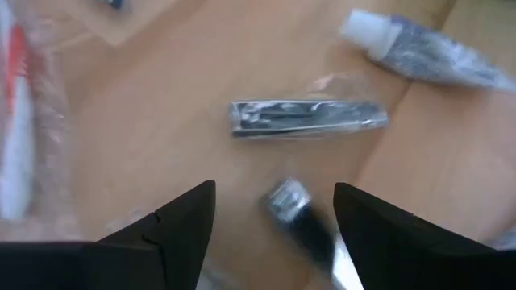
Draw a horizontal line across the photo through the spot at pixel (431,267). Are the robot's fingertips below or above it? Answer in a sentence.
The robot's fingertips appear above the spot at pixel (431,267) in the photo.
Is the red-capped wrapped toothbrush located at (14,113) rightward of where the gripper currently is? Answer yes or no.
No.
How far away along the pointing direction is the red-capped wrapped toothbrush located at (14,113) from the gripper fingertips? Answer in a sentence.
Measured along the approach axis, the fingertips are short of the red-capped wrapped toothbrush located at (14,113) by 0.007 m.
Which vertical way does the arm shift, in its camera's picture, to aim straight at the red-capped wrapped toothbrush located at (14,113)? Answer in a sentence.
As shown by the wrist cam, the gripper reaches the red-capped wrapped toothbrush located at (14,113) in aim by moving up.
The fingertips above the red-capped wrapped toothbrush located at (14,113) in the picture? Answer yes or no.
No.
